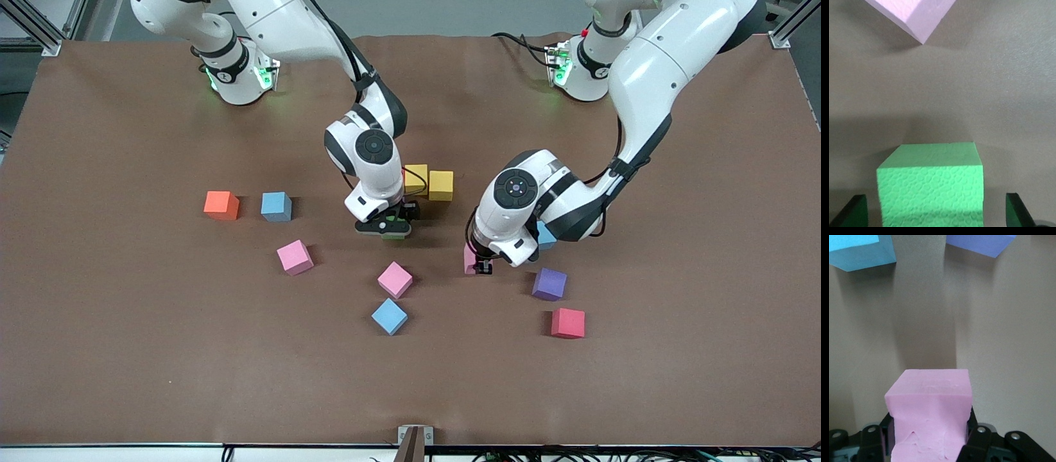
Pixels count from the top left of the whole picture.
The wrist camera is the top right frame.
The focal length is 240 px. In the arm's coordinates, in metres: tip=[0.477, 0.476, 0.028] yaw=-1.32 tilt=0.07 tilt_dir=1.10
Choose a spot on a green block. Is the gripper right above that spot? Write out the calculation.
Green block: at (931, 199)
Spot straight below the gripper: (936, 198)
Error right in the image ≈ 0.001 m
Error up in the image ≈ 0.012 m
Image right, in the arm's axes = (cos(yaw), sin(yaw)) = (cos(-1.32), sin(-1.32)) = (0.248, -0.969)
Image up, in the arm's axes = (-sin(yaw), cos(yaw)) = (0.969, 0.248)
Move = error right · image right + error up · image up = 0.001 · (0.248, -0.969) + 0.012 · (0.969, 0.248) = (0.012, 0.002) m
New position = tip + move = (0.477, 0.476) + (0.012, 0.002) = (0.489, 0.478) m
Length of the move = √(0.012² + 0.002²) = 0.012 m
Lined up (within 0.02 m)? 0.012 < 0.02, so yes
